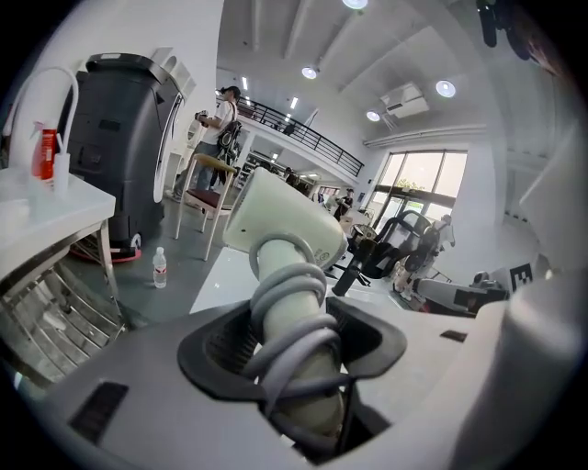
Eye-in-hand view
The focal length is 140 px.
Operator: If I drew a straight line from the spot at (379,170) to the dryer at pixel (288,220), how long would it be? Tell me briefly.
Robot: 7.5 m or so.
Operator: camera to the dryer at pixel (288,220) distance pls
Tell me briefly.
Robot: 0.1 m, roughly.
Operator: How far into the scene is the spot at (378,251), counting from the camera? Tell me briefly.
Robot: Roughly 1.3 m from the viewpoint.
Operator: Tell me how far into the scene the spot at (267,227) sits, measured from the camera. Tell me briefly.
Robot: Approximately 0.1 m.
Operator: How far away from the viewer does the spot at (312,226) sit? Tell me briefly.
Robot: 0.1 m from the camera.
Operator: Please give distance of the spot at (312,226) from the spot at (405,180). Tell me briefly.
Robot: roughly 6.8 m
